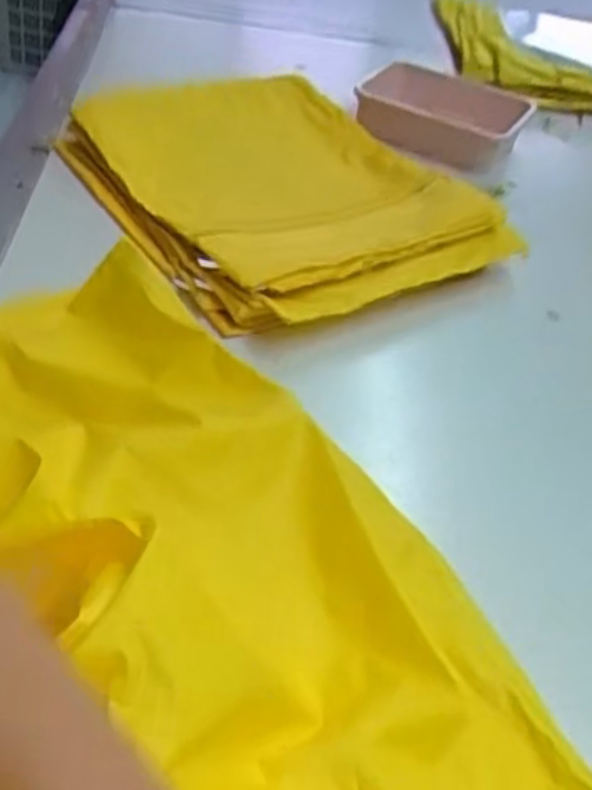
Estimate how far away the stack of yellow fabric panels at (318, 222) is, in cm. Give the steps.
Edges: (56, 143), (523, 251)
True size ≈ 44.8 cm
Apparent size = √((523 − 56)² + (251 − 143)²) = 479 px
Focal length ≈ 890 px
Depth = focal length × true size / apparent size = 890 × 44.8 / 479 = 83.2 cm
